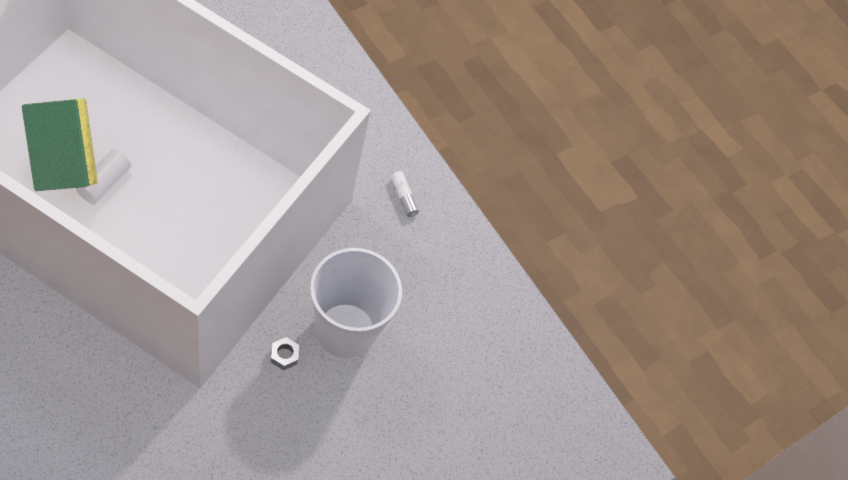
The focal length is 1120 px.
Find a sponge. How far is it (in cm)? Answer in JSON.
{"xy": [59, 144], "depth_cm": 108.9}
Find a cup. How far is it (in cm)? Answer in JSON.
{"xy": [353, 300], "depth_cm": 112.5}
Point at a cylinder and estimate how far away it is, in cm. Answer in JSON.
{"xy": [106, 176], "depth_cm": 113.0}
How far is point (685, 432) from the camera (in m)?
2.131
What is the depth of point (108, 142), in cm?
117.7
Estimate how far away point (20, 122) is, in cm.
117.1
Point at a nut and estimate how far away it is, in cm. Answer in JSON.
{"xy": [284, 345], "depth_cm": 109.6}
